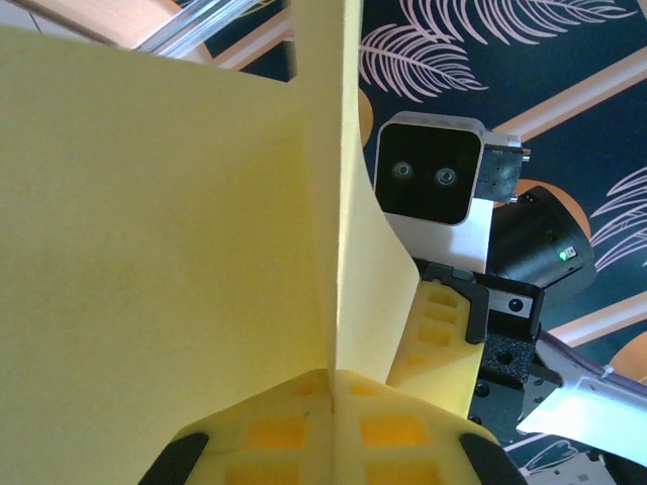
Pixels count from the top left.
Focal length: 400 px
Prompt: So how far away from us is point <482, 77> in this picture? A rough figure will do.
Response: 629 millimeters

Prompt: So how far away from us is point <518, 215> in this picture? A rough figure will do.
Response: 241 millimeters

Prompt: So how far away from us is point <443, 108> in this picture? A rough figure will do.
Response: 650 millimeters

